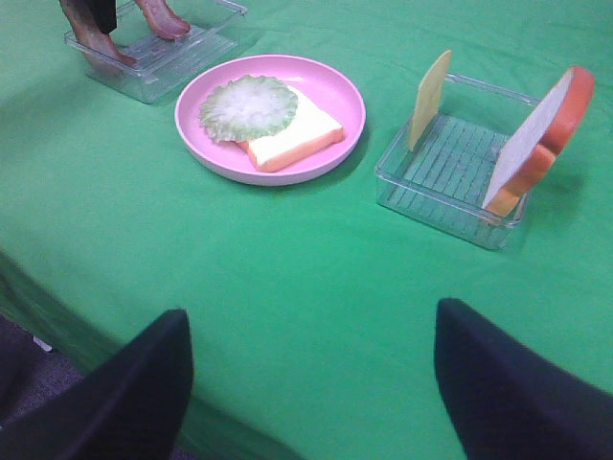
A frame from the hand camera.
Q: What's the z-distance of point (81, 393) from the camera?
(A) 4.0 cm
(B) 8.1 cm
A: B
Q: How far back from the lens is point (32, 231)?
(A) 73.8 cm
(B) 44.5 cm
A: B
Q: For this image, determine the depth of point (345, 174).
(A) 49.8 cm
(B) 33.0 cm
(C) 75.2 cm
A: A
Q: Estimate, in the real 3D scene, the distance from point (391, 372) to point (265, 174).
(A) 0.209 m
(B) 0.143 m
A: A
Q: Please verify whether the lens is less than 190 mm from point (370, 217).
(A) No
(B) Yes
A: A
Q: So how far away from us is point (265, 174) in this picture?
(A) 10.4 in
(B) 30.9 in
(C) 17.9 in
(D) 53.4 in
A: C
